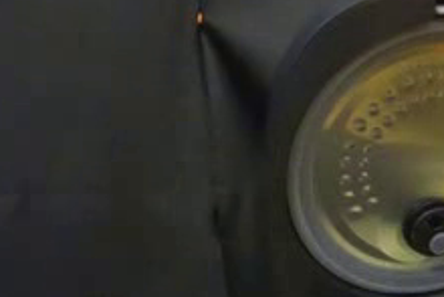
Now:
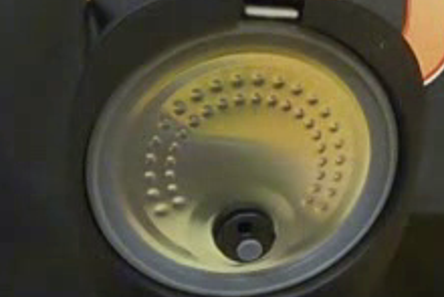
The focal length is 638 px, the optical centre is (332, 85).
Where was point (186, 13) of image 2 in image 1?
[380, 16]
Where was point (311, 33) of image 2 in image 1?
out of view
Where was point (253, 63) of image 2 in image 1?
[441, 61]
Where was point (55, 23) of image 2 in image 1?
[170, 44]
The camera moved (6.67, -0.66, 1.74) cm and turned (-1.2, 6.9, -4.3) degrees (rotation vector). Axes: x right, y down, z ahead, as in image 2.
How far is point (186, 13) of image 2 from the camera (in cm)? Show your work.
In image 1: (380, 16)
Lens distortion: too large to triangulate
Depth by eye ≈ 32.9 cm
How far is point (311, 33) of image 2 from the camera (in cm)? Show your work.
In image 1: out of view, so can't triangulate
Depth by eye ≈ 35.9 cm
